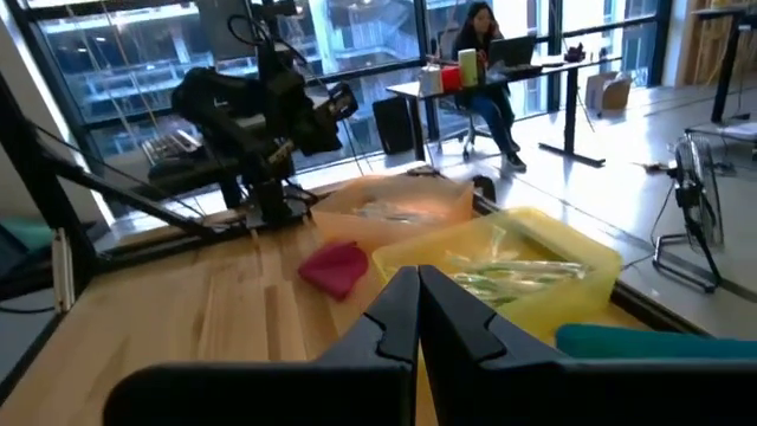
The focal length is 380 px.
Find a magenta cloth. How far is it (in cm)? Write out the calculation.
Location: (335, 266)
Edge pixels: (317, 287), (356, 248)
Size in the image = sqrt((356 - 317)^2 + (287 - 248)^2) = 55 px
Physical size ≈ 8.9 cm
Depth = focal length * physical size / size in the image = 380 * 8.9 / 55 = 61.5 cm
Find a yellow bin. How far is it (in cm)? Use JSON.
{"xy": [537, 238], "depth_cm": 56.4}
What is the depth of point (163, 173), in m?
1.061
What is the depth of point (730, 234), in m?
2.030
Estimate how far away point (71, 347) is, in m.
0.532
